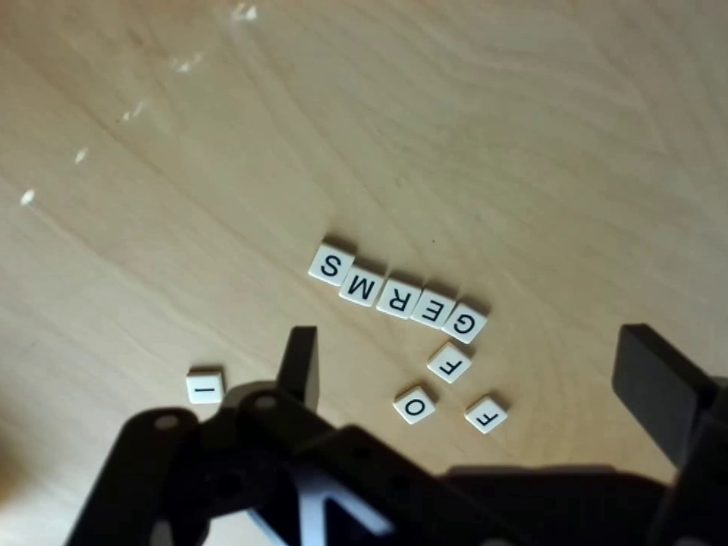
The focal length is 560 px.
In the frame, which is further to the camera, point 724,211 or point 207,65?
point 724,211

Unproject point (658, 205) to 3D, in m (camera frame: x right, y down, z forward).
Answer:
(0.145, -0.033, 0.275)

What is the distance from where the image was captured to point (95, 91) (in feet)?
0.811

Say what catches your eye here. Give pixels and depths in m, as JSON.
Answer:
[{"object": "tiles", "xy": [399, 297], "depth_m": 0.289}]

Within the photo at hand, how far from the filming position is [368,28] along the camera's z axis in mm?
240

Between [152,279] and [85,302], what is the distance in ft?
0.126

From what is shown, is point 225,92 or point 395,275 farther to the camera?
point 395,275

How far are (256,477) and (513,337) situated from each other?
0.215 meters

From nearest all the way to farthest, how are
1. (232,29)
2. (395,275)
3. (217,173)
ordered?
(232,29) → (217,173) → (395,275)

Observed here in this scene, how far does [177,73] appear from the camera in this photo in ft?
0.804

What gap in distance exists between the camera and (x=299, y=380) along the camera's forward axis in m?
0.127

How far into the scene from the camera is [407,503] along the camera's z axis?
8.0cm

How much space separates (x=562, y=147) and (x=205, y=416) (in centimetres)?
23.8

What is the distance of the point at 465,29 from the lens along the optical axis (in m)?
0.241

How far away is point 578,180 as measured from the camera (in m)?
0.269

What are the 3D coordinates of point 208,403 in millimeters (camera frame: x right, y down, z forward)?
(-87, 73, 312)

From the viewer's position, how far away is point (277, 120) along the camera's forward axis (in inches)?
9.99

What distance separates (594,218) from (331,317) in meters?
0.143
